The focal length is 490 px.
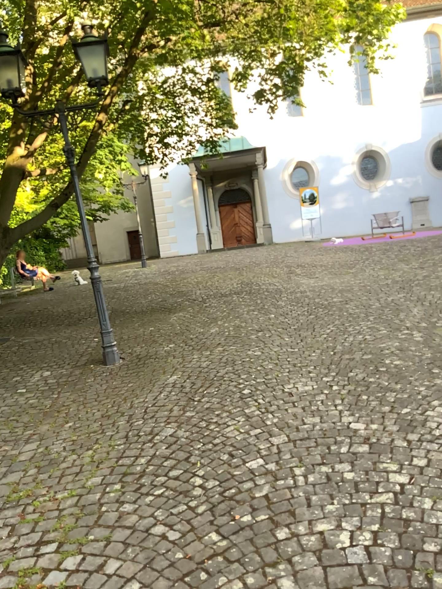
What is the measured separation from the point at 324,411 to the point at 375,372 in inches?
31.3

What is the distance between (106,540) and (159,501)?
0.33 metres

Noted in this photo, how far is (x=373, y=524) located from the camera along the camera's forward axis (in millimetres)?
1988

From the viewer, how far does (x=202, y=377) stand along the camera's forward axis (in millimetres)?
4426

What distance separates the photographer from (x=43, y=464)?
3.10 m

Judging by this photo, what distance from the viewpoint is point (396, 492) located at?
7.13ft

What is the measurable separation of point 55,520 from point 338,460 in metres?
1.47

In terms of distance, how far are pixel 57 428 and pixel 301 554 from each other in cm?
244

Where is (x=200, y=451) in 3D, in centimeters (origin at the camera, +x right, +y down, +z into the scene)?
(-12, 98, 293)

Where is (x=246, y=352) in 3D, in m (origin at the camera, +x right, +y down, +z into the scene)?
(0.27, 0.66, 4.99)

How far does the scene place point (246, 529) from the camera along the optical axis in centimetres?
210

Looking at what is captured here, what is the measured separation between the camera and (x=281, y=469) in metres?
2.54

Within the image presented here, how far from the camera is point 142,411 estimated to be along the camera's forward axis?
12.5ft

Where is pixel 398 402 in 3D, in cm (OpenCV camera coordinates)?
(115, 74, 313)

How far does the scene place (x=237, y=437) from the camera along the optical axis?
3035 mm

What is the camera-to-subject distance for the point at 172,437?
10.5ft
